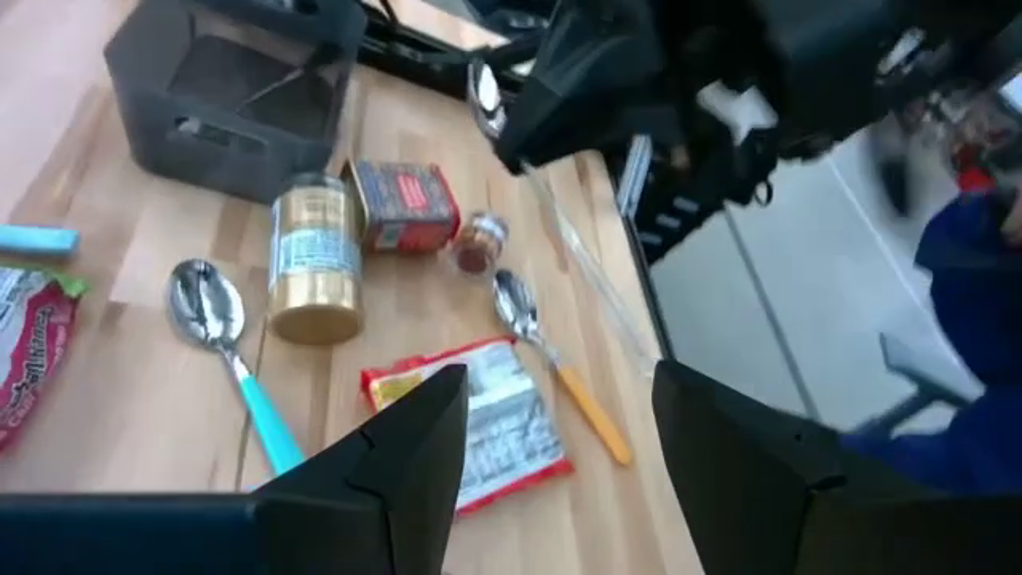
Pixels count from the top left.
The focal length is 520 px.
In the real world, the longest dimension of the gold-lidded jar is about 11.5 cm.
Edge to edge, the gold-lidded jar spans 5.6 cm.
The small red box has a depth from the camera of 40.2 cm.
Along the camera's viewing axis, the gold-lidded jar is 32.4 cm out.
